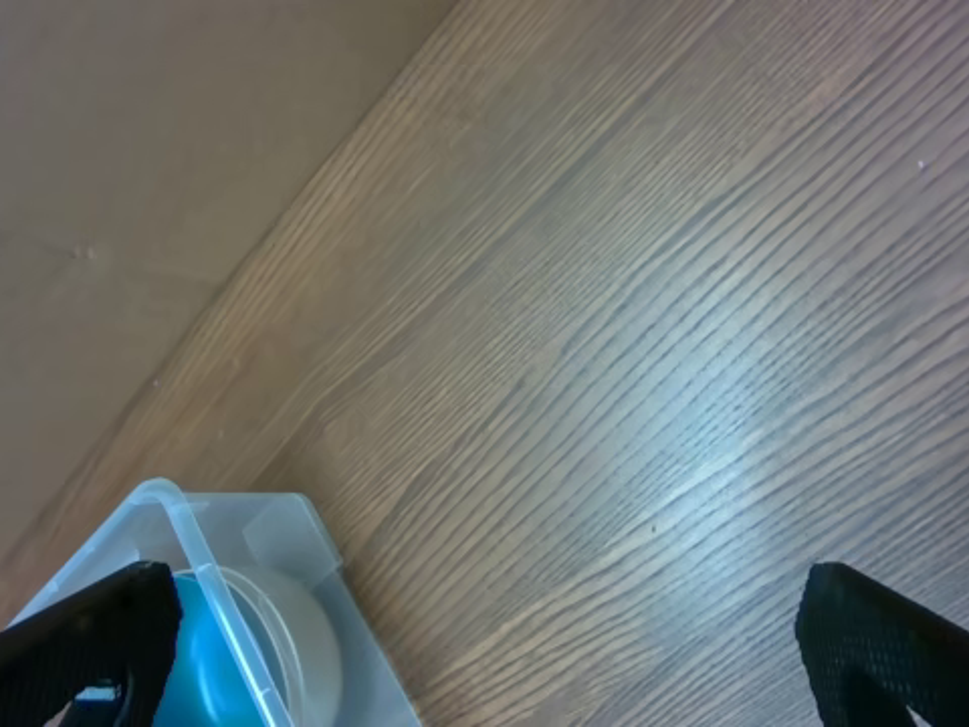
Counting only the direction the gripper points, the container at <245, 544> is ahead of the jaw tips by 30.5 cm.
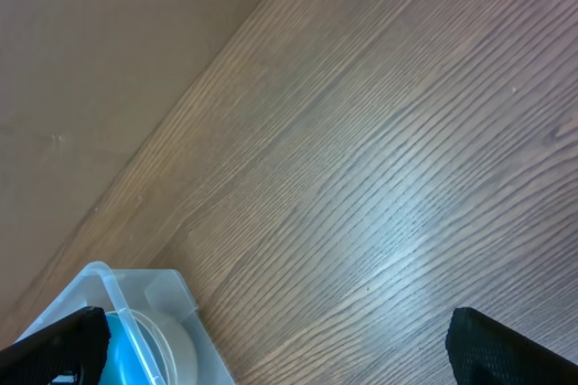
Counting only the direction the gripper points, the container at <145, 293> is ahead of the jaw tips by 31.7 cm.
